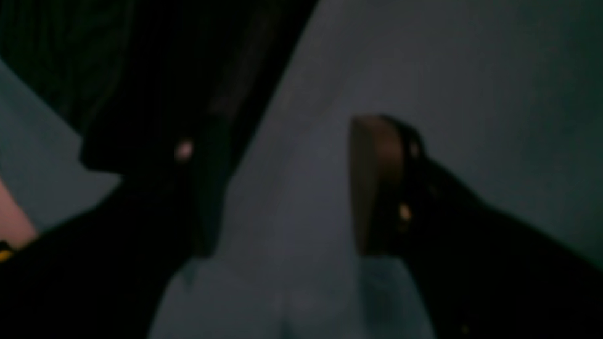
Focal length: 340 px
Between pixel [21, 227] and pixel [411, 19], which is at greater depth? -> pixel [21, 227]
How much is the distance from pixel [230, 212] to pixel [119, 79]? Use cm. Digits only. -> 11.2
distance from camera to pixel [119, 79]? Use cm. Digits only. -> 21.1
